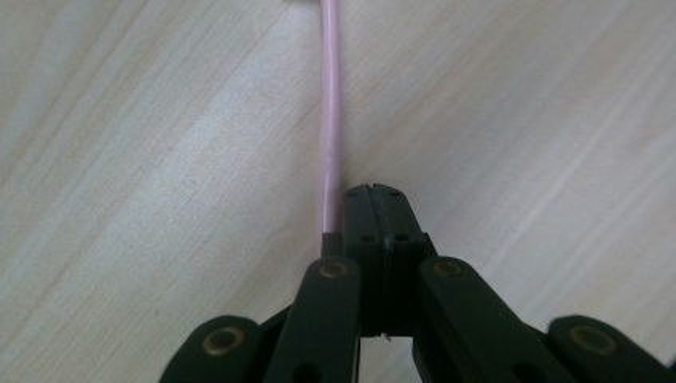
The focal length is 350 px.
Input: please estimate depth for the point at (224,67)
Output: 4.1 inches.
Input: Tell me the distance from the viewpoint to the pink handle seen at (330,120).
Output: 4.3 inches.
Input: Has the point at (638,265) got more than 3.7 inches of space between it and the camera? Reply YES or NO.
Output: YES.
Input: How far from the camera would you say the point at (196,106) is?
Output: 4.2 inches.
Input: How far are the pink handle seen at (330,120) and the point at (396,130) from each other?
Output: 0.8 inches.
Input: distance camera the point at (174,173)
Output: 4.2 inches.
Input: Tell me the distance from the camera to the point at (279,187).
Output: 4.4 inches.
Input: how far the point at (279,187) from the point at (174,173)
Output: 1.3 inches.
